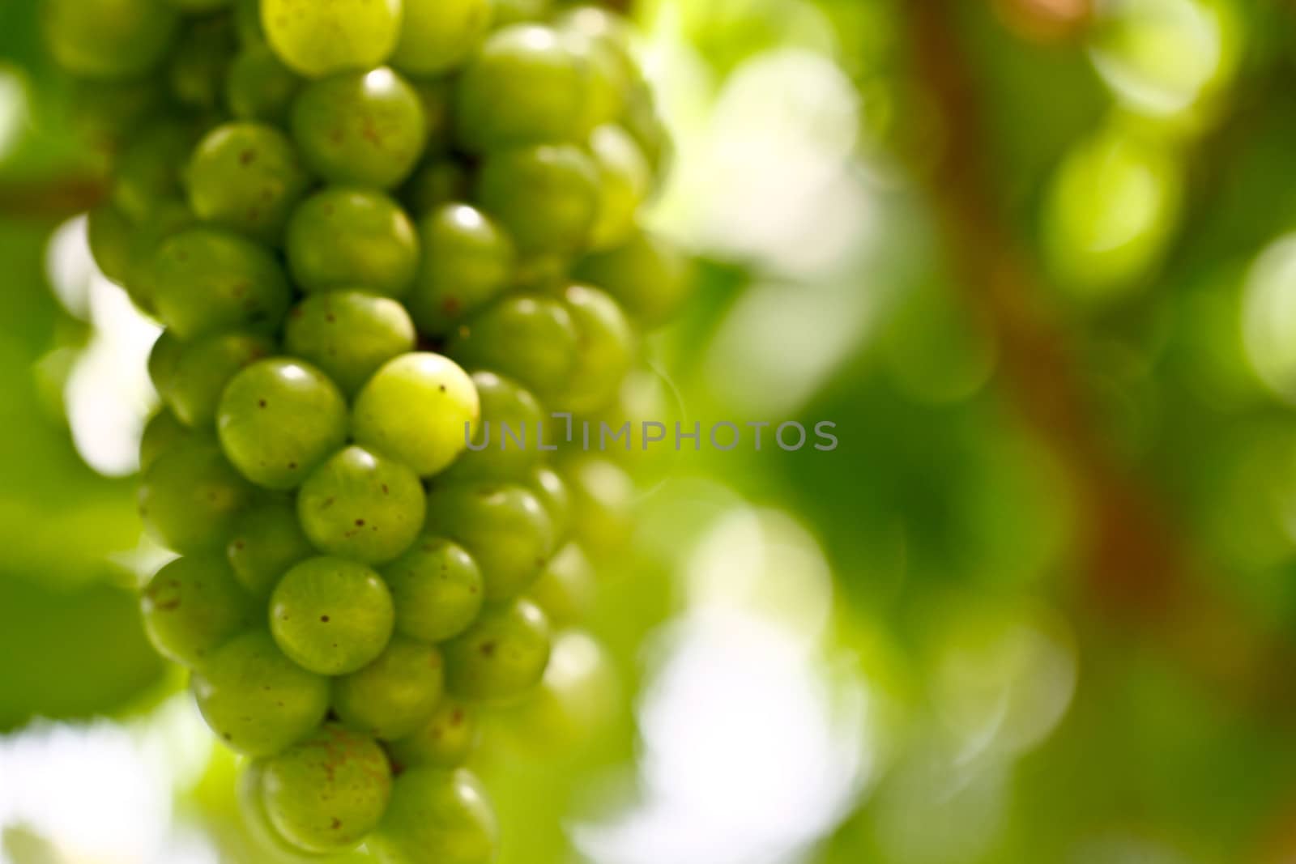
### Is the green grape @ (217, 284)'s width bigger than 31 mm?
No

### What's the as-the-crow-flies distance from the unripe grape @ (258, 695) to the green grape @ (217, 284)? In mm, please.
45 mm

### How wide must the gripper open to fit around the unripe grape @ (258, 695)? In mm, please.
13 mm

